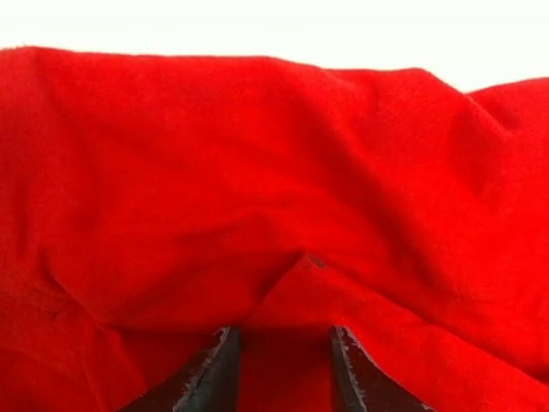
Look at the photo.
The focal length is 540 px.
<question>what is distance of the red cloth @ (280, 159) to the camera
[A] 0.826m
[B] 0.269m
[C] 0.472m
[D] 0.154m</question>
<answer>D</answer>
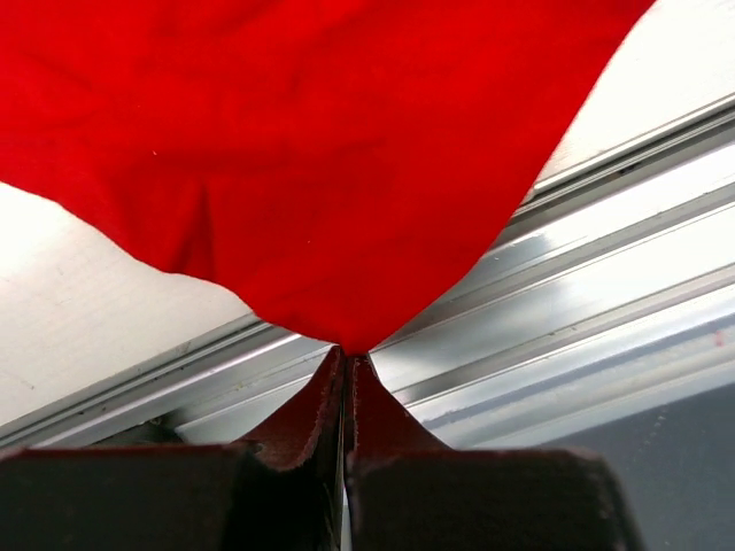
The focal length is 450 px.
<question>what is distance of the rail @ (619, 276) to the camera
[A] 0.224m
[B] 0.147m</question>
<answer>B</answer>
